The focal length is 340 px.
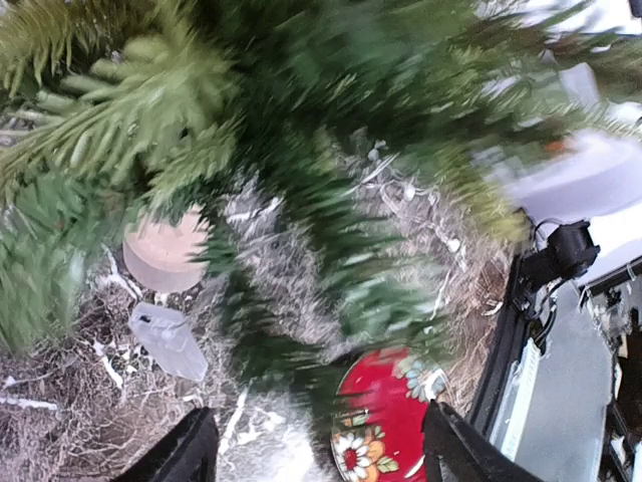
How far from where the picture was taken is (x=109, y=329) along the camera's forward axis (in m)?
0.225

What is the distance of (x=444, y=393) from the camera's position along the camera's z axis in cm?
33.1

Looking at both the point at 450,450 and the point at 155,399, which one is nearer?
the point at 450,450

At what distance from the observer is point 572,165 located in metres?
0.580

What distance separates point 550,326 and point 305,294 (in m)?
0.496

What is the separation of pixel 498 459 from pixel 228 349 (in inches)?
9.40

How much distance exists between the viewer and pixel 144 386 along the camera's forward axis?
8.67 inches

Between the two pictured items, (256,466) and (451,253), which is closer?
(256,466)

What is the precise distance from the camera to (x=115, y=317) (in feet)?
0.760

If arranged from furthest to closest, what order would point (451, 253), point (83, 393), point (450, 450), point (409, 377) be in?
point (451, 253) > point (409, 377) > point (83, 393) > point (450, 450)

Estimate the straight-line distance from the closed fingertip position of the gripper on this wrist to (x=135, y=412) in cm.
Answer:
18.8

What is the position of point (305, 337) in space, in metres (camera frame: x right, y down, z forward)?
(-0.006, 0.087, 0.304)

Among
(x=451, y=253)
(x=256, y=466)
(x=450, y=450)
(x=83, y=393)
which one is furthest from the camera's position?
(x=451, y=253)

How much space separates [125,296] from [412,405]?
287mm

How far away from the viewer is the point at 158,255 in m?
0.223

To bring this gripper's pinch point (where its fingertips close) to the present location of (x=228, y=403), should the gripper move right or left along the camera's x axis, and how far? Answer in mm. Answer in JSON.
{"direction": "left", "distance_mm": 68}

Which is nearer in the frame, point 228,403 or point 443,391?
point 228,403

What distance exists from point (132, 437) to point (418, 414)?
0.878ft

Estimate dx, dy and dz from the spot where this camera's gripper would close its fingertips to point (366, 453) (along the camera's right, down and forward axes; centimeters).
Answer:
(4.6, 13.6, 17.5)

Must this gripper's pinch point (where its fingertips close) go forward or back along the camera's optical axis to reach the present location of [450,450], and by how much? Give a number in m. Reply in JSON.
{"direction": "back", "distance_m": 0.024}

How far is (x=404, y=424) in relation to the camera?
30.1 centimetres

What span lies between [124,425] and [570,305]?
84.0 cm

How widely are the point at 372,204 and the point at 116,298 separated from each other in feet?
1.028

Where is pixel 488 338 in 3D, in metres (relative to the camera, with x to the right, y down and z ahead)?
(0.246, 0.135, 0.427)

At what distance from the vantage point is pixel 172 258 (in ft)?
0.746

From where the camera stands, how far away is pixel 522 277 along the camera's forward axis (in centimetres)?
53.1

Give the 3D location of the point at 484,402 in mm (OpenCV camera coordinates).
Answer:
(220, 205, 372)
